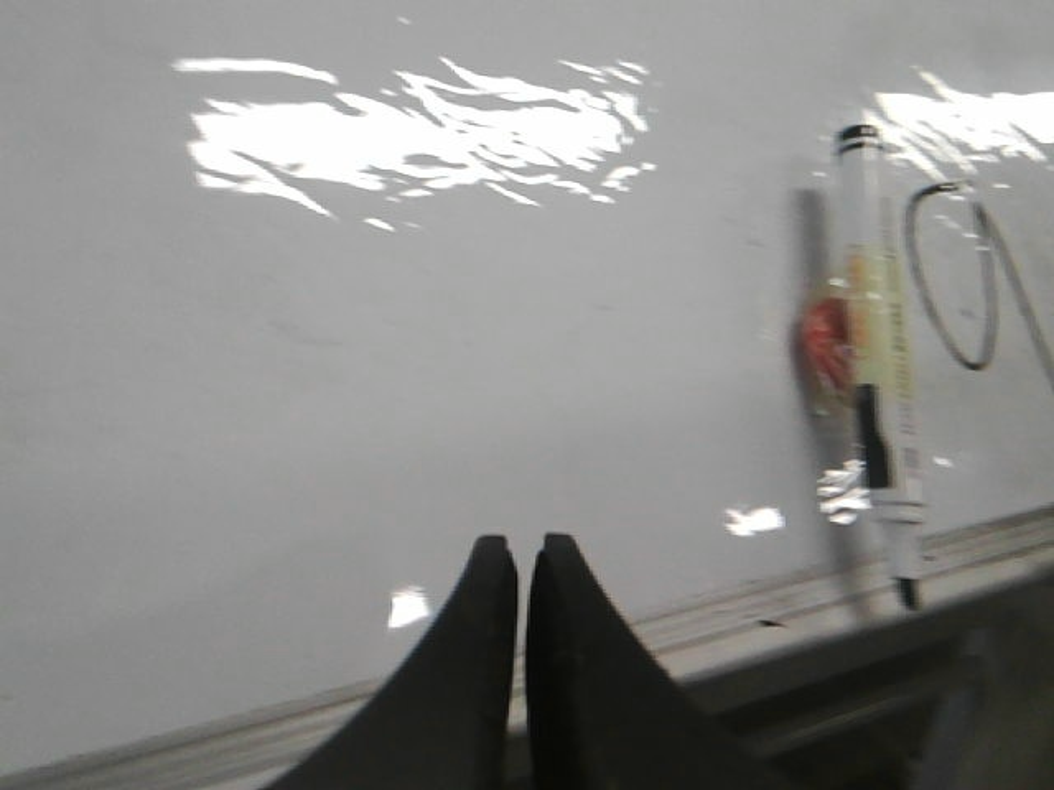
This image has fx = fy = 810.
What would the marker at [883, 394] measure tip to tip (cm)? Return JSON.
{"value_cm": 13.6}
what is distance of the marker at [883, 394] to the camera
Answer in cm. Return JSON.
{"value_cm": 22.3}
